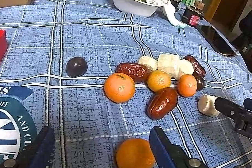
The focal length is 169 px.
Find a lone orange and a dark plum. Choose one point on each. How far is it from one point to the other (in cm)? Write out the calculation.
Lone orange: at (134, 156), depth ~ 13.4 cm
Dark plum: at (76, 66), depth ~ 20.8 cm
Difference in the image plane ~ 10.3 cm
Depth difference = 20.8 - 13.4 = 7.4 cm
Total distance = sqrt(difference in the image plane**2 + depth difference**2) = sqrt(10.3**2 + 7.4**2) = 12.7 cm
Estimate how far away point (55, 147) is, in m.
0.15
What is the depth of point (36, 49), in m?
0.24
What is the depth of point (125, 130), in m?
0.18
